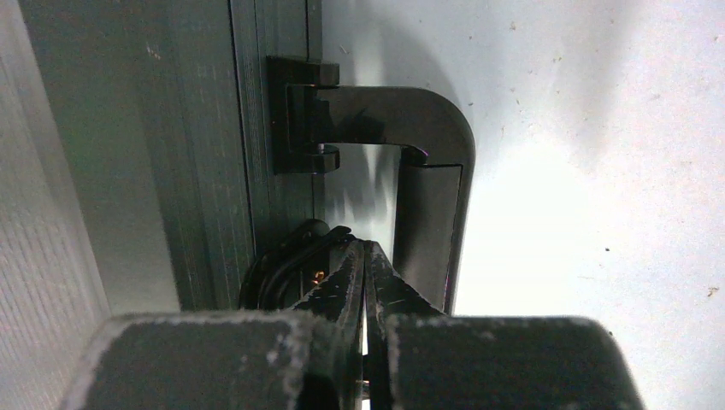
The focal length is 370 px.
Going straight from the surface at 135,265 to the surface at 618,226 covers 5.9 inches.
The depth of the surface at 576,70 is 4.6 inches.
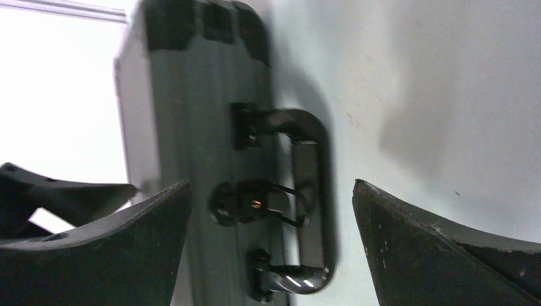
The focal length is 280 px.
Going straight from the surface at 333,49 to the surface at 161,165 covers 5.5 inches.
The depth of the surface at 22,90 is 27.1 inches.
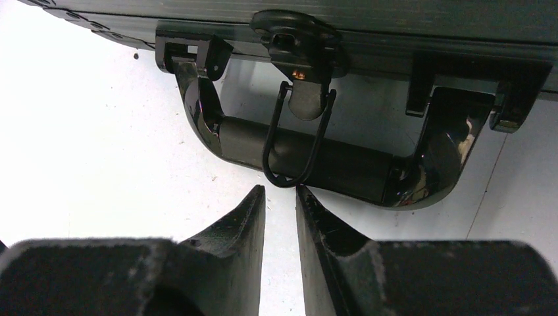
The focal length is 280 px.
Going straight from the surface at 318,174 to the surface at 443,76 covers 2.5 inches.
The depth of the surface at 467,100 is 3.6 inches.
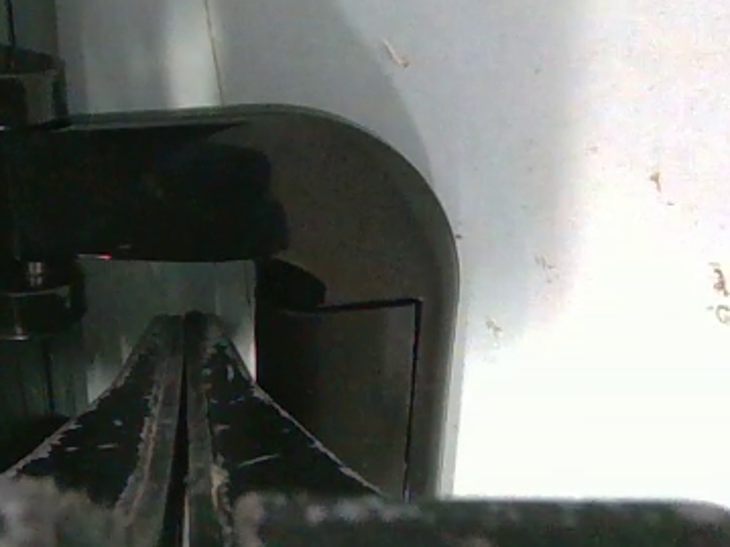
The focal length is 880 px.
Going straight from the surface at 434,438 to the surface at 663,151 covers 2.0 inches.
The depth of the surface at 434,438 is 5.2 inches.
